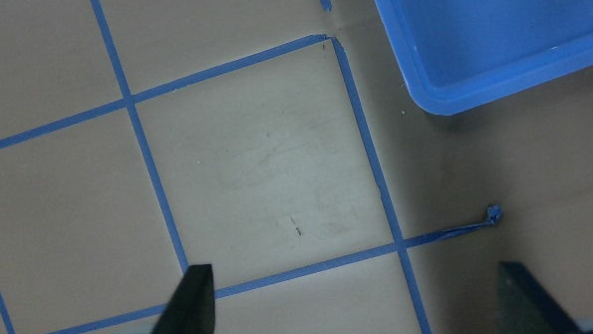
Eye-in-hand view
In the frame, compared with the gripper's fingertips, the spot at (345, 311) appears lower.
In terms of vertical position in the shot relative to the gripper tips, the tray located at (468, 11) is further up.
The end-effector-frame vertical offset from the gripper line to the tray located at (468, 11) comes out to 11.4 cm up.
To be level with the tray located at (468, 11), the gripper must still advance 32.6 cm.
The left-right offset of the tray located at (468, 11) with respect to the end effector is 13.5 cm right.
